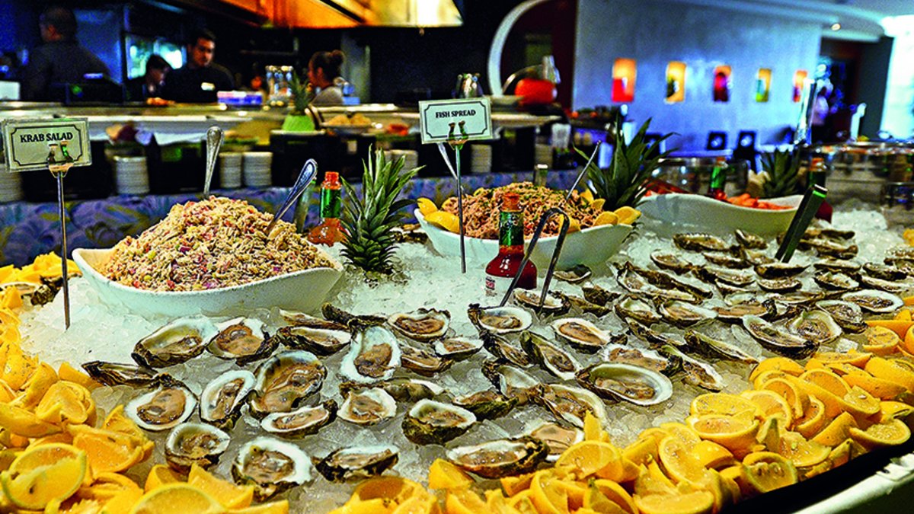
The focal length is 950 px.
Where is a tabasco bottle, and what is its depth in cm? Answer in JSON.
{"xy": [509, 250], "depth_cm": 159.5}
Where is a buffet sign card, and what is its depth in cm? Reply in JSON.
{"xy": [455, 119], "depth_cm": 171.5}
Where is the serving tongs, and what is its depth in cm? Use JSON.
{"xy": [530, 253], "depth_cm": 149.7}
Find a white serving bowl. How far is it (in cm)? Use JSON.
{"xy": [214, 299], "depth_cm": 140.4}
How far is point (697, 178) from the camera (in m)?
2.289
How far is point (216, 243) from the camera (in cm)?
148.6
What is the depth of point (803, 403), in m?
1.235
